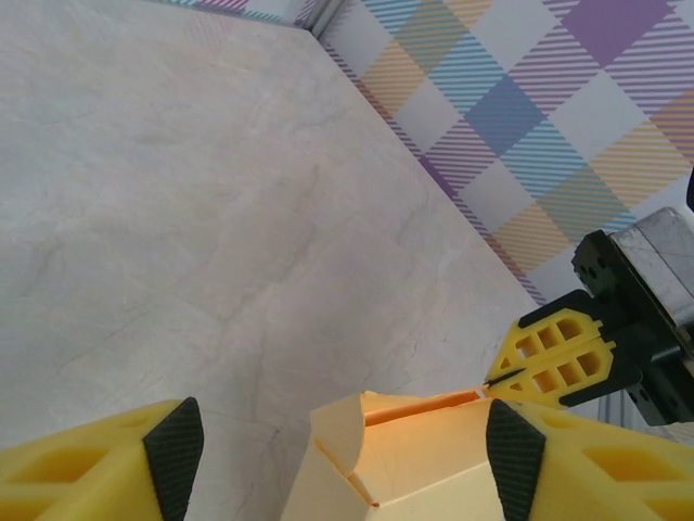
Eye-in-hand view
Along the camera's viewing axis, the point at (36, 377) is 20.9cm out.
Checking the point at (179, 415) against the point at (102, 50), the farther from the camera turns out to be the point at (102, 50).
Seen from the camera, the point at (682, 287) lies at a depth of 15.2cm.
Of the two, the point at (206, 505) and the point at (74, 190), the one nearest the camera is the point at (206, 505).
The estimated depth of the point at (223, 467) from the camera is 23.9cm.
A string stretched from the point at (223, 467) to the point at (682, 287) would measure 23.4cm.
